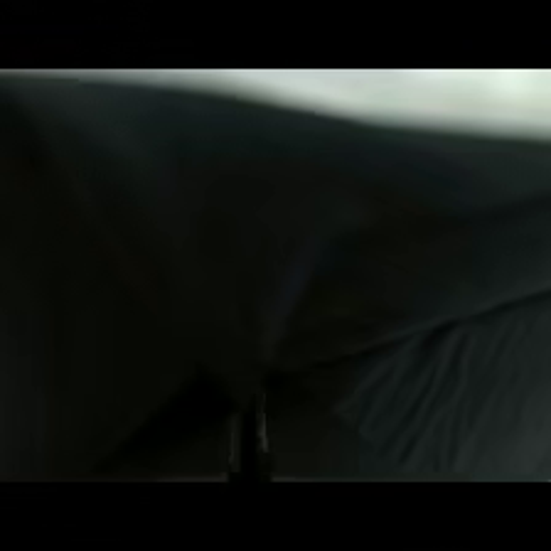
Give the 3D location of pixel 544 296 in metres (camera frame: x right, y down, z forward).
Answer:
(0.216, 0.008, 0.442)

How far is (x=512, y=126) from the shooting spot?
362 mm

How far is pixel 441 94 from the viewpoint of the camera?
31.0cm

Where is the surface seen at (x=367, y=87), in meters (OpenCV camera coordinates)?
(0.052, -0.093, 0.276)

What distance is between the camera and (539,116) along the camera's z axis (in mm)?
376

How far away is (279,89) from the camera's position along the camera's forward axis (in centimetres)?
24.6

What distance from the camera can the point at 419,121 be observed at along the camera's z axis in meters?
0.304

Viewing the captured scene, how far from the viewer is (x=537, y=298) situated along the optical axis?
436mm

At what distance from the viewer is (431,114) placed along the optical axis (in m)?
0.311

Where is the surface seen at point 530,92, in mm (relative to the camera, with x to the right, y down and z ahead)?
(167, -118, 361)

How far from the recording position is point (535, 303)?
437mm

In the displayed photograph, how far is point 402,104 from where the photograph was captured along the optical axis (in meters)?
0.295
